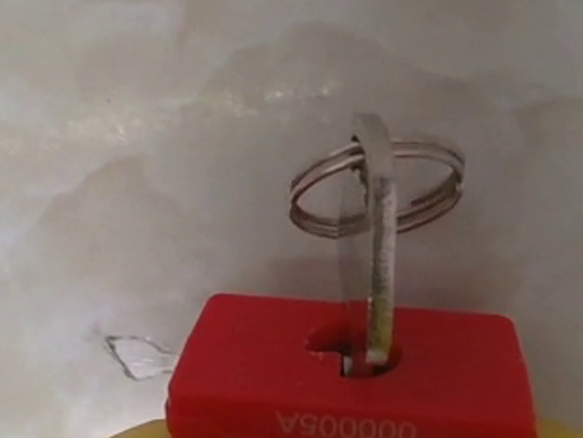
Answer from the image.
[request] How far does the camera sit from the spot at [53, 317]?
[reply] 0.12 metres
[request] What's the distance to the spot at [398, 165] from the camera position?
[reply] 0.10 metres
[request] How far into the scene is the spot at [17, 42], counting from the camera?
[reply] 0.11 metres
[request] Range to the spot at [400, 90]?
[reply] 0.09 metres
[request] Find the distance between the spot at [344, 429] and the camera.
[reply] 0.08 metres
[request] Estimate depth: the spot at [290, 380].
[reply] 0.08 metres
